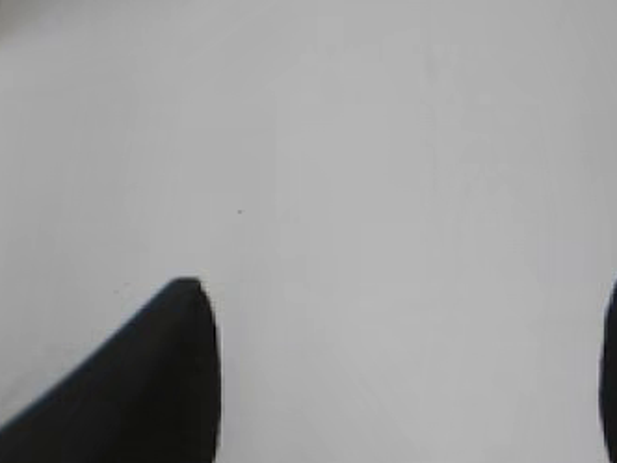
Q: Find the depth of the point at (513,357). In millimetres, please.
A: The range from the camera to the point at (513,357) is 321 millimetres.
Q: Does the camera see the point at (484,90) from a shorter distance than the point at (106,34)? Return a boolean.
A: True
Q: What depth does the camera see the point at (315,190) at? In millimetres, please.
A: The point at (315,190) lies at roughly 376 millimetres from the camera.
Q: How far is the point at (307,41) from where the picture was taken? In millimetres, please.
A: The distance between the lens and the point at (307,41) is 423 millimetres.
Q: More than 700 millimetres between the camera and the point at (521,218)? Return a boolean.
A: False
